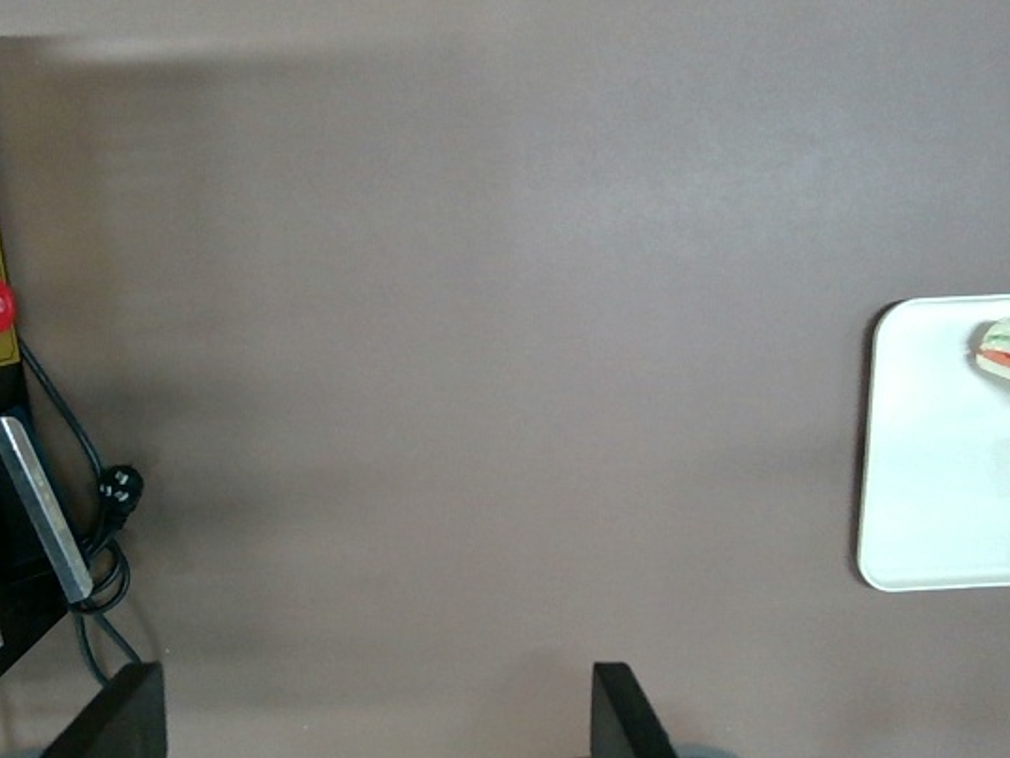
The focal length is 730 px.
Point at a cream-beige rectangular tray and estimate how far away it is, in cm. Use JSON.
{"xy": [954, 515], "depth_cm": 63.9}
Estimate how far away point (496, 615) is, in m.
0.655
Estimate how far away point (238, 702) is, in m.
0.666
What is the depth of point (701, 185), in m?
0.580
